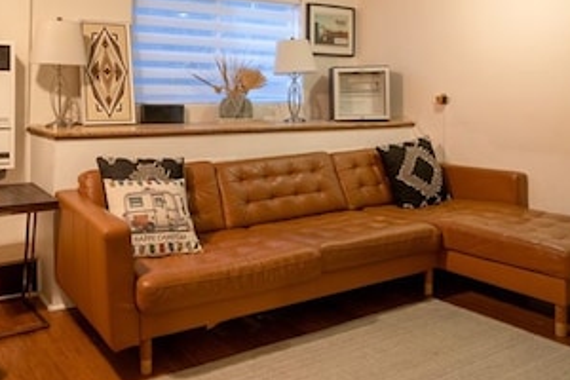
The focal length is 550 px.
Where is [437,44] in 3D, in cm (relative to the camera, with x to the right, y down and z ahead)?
(120, -116, 427)

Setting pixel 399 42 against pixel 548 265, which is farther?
pixel 399 42

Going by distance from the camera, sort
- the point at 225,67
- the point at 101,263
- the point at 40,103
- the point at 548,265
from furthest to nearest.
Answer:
1. the point at 225,67
2. the point at 40,103
3. the point at 548,265
4. the point at 101,263

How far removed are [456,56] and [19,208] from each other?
320 cm

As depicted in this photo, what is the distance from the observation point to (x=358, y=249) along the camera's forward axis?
2969mm

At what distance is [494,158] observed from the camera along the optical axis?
13.3 feet

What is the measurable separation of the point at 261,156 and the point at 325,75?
1.44m

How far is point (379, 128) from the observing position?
4.33 m

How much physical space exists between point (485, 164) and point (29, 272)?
3.17 m

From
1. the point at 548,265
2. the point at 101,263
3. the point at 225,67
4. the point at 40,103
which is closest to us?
the point at 101,263

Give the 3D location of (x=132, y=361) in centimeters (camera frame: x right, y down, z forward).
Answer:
(-70, 77, 260)

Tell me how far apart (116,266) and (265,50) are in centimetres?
262

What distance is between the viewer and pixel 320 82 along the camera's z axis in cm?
476

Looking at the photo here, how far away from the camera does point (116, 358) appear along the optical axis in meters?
2.63

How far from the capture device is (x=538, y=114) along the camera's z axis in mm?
3720

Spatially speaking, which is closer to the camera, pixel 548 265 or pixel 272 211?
pixel 548 265

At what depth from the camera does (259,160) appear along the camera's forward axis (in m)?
3.53

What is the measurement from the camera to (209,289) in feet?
8.18

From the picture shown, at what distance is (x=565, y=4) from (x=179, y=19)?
2.62m

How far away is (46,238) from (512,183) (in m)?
3.00

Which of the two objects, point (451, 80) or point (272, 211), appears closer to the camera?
point (272, 211)

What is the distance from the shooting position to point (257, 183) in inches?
137

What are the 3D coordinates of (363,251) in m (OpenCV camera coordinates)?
(0.41, 0.31, 2.99)
